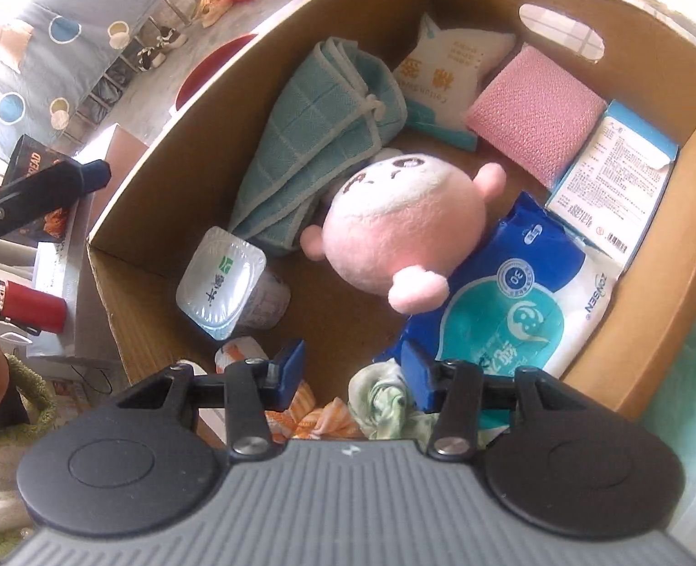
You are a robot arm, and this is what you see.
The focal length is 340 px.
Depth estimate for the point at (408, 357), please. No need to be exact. About 5 inches.
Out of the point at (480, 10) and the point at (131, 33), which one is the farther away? Farther: the point at (131, 33)
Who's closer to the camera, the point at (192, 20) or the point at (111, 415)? That would be the point at (111, 415).
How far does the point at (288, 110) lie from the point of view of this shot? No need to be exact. 9 inches.
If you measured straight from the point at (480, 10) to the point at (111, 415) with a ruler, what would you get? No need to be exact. I get 14 inches.
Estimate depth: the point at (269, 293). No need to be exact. About 9 inches from the camera.
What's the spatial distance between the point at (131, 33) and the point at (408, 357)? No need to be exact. Looks like 93 inches.
